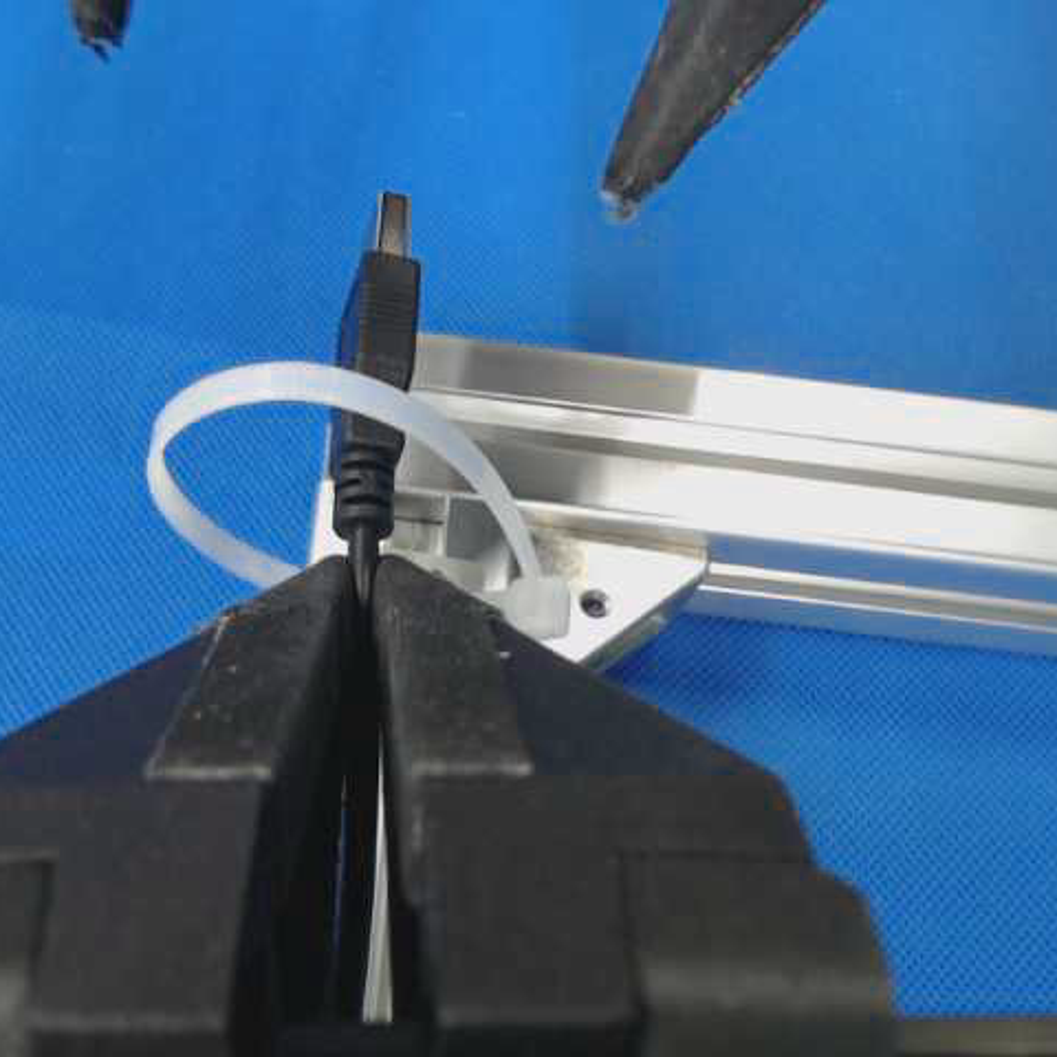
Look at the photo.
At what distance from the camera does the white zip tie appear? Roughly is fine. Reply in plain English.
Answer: Maybe 19 cm.
